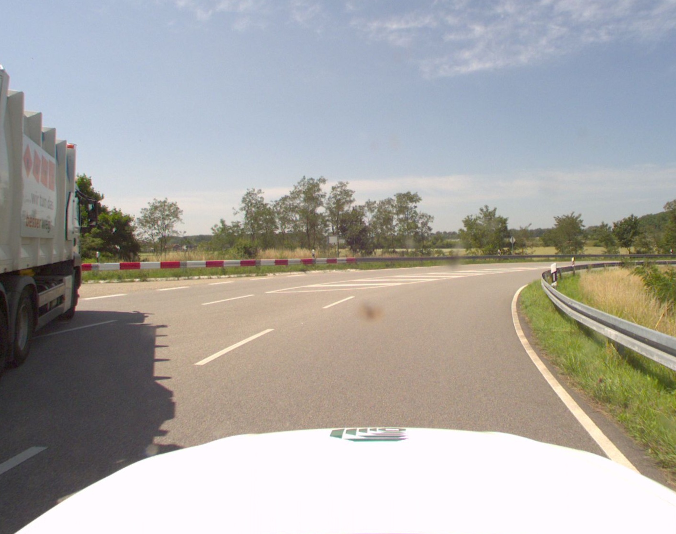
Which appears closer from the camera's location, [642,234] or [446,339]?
[446,339]

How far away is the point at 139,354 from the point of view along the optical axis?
275 inches

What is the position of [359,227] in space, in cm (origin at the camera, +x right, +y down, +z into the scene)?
(204, -365, 4306)

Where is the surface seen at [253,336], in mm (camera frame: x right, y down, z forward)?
(-1466, 1196, 8285)

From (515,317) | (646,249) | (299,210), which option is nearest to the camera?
(515,317)

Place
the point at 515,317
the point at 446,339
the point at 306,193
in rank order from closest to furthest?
the point at 446,339 → the point at 515,317 → the point at 306,193

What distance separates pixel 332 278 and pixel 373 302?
375 inches

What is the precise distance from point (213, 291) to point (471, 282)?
515 inches

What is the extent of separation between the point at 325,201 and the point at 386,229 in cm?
895

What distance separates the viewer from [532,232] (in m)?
53.5

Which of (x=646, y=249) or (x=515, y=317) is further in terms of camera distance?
(x=646, y=249)

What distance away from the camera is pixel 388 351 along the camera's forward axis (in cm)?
719

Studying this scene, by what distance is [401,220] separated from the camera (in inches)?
1805

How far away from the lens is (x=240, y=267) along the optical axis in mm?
27074

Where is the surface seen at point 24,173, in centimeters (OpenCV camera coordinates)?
(-382, -114, 587)

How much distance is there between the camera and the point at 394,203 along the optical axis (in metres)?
43.3

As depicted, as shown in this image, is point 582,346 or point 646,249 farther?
point 646,249

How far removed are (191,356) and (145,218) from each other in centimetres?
3239

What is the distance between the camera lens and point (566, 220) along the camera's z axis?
5499 cm

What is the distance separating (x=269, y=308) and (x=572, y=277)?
21.4 metres

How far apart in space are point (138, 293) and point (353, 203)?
2780 centimetres

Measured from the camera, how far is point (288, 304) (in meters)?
13.3

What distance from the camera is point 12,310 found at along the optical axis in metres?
5.69
